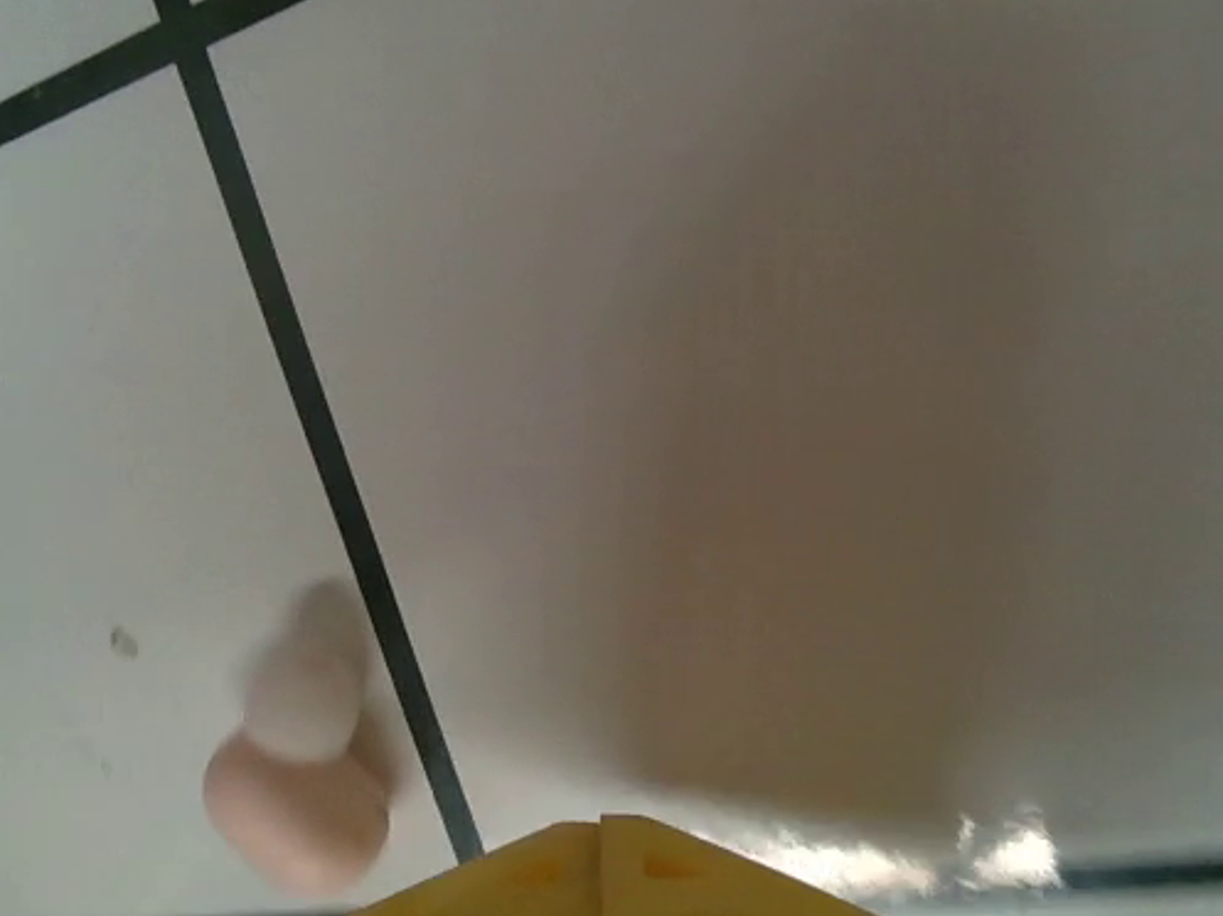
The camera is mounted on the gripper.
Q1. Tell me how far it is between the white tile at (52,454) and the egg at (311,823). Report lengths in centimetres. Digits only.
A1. 5.3

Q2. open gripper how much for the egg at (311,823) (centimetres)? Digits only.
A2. 2.1

